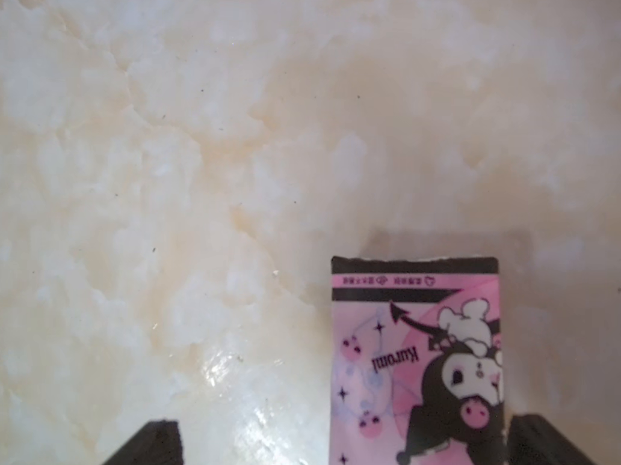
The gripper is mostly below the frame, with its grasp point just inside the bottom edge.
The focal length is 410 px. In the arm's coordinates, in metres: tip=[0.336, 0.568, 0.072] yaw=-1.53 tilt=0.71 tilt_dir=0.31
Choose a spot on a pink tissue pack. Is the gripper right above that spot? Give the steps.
Pink tissue pack: pixel (414, 396)
Going straight down, the gripper lands at: (359, 424)
Error right in the picture: about 0.016 m
Error up in the picture: about 0.008 m
Picture right, in the arm's axes = (cos(yaw), sin(yaw)) = (cos(-1.53), sin(-1.53)) = (0.041, -0.999)
Picture up, in the arm's axes = (-sin(yaw), cos(yaw)) = (0.999, 0.041)
Move = error right * picture right + error up * picture up = 0.016 * (0.041, -0.999) + 0.008 * (0.999, 0.041) = (0.009, -0.016) m
Target = tip + move = (0.336, 0.568) + (0.009, -0.016) = (0.345, 0.552) m
Distance to move = sqrt(0.009^2 + (-0.016)^2) = 0.018 m
Lined up (within 0.02 m)? 0.018 < 0.02, so yes
